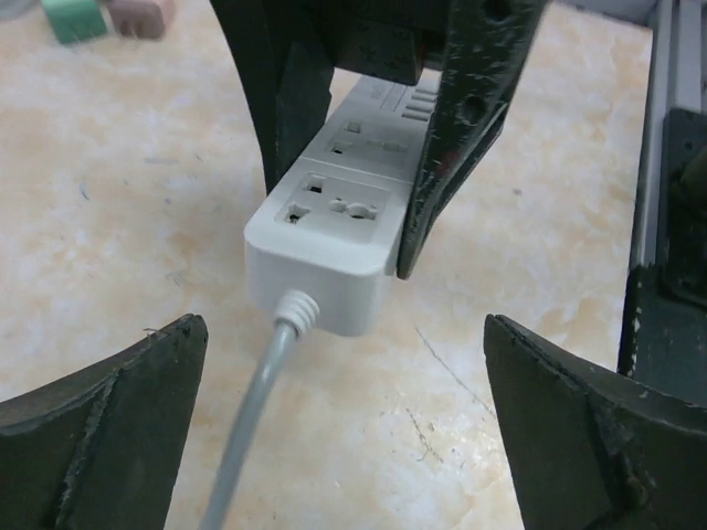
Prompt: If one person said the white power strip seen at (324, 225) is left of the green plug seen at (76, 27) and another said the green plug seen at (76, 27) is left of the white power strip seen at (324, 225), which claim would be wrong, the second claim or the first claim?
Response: the first claim

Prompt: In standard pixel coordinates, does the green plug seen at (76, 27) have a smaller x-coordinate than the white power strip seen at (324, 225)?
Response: yes

